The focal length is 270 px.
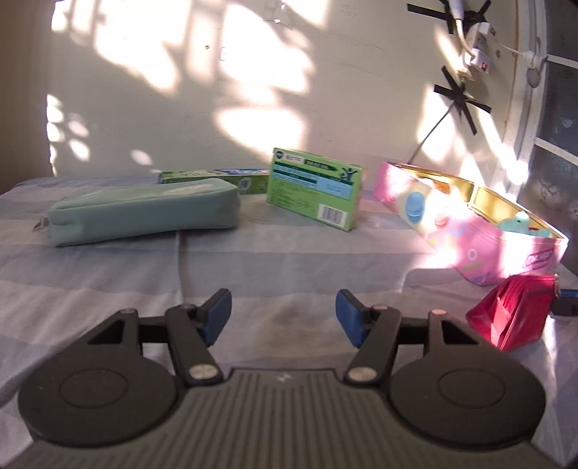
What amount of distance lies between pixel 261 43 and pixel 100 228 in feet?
1.199

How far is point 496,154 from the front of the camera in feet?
1.916

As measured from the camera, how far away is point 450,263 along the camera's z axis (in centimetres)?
29.3

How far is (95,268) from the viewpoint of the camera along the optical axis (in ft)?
0.638

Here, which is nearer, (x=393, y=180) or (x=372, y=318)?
(x=372, y=318)

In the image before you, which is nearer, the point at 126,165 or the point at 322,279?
the point at 322,279

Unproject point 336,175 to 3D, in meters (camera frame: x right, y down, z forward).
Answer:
(0.065, -0.067, 0.315)

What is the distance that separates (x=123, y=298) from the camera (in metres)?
0.174

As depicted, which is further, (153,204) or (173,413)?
(153,204)

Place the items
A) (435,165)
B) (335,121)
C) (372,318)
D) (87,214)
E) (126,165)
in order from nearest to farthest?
(372,318), (87,214), (126,165), (335,121), (435,165)

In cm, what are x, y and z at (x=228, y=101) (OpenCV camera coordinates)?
(-9.0, -21.5, 40.2)

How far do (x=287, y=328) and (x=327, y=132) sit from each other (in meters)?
0.388

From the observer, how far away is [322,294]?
8.59 inches

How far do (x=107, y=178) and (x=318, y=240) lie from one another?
0.391 m

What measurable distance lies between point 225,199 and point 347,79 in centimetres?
33.4

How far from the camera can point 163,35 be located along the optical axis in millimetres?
314

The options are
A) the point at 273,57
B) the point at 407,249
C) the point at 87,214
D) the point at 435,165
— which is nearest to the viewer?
the point at 87,214

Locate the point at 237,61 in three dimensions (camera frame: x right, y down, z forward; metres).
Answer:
(-0.073, -0.276, 0.370)

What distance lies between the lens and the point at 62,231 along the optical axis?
0.203 metres

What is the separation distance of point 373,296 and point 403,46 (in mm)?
484

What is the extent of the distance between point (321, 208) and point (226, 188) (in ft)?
0.411

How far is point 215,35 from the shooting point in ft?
1.108

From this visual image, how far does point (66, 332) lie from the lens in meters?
0.132
